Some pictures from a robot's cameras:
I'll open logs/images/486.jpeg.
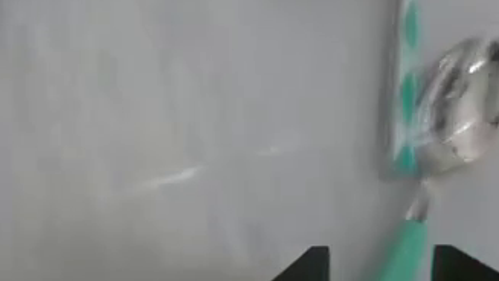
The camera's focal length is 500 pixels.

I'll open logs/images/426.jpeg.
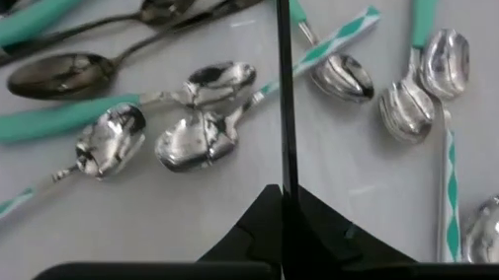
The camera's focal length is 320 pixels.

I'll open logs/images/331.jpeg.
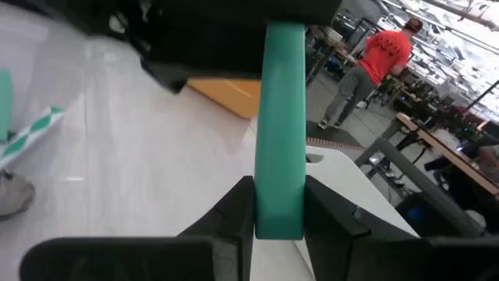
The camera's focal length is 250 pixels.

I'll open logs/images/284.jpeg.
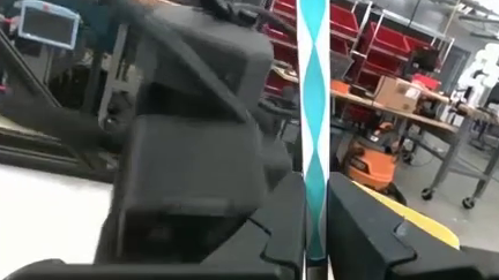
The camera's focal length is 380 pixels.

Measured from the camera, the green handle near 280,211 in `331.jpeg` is 89 millimetres away.
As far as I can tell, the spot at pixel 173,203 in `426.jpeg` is 206 millimetres from the camera.
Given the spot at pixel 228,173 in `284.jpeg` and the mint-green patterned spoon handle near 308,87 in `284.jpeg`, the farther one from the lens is the spot at pixel 228,173 in `284.jpeg`.
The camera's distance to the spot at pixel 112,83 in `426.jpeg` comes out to 240 millimetres.
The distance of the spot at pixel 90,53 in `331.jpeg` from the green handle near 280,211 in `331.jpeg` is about 434 millimetres.
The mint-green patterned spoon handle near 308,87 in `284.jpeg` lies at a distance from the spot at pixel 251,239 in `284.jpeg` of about 38 millimetres.
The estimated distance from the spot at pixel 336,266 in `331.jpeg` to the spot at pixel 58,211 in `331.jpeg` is 225 millimetres.
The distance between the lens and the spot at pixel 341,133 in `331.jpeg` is 3626 millimetres.
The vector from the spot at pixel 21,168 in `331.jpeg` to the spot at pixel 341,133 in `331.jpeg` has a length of 3732 millimetres.
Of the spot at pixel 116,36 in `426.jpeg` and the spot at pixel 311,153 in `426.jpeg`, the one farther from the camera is the spot at pixel 116,36 in `426.jpeg`.
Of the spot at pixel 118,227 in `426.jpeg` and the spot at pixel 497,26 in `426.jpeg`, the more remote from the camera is the spot at pixel 497,26 in `426.jpeg`.
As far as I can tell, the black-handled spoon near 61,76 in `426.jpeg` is 215 millimetres from the camera.
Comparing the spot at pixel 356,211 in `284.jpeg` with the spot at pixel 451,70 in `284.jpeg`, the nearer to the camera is the spot at pixel 356,211 in `284.jpeg`.
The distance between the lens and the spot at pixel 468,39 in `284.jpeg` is 4843 millimetres.
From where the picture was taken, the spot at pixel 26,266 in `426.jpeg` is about 195 millimetres away.
